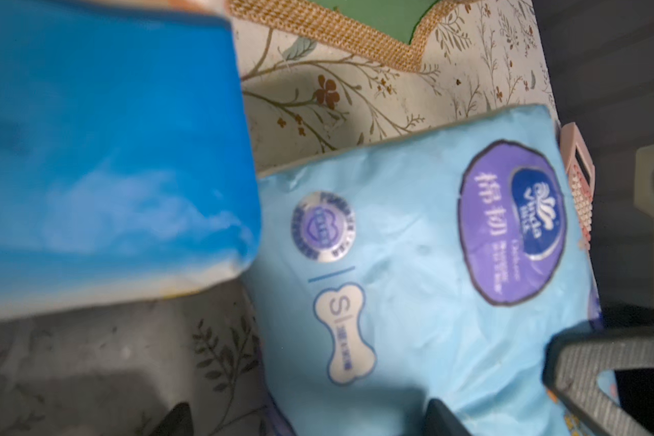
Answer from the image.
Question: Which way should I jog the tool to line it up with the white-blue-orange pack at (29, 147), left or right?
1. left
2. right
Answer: 1. left

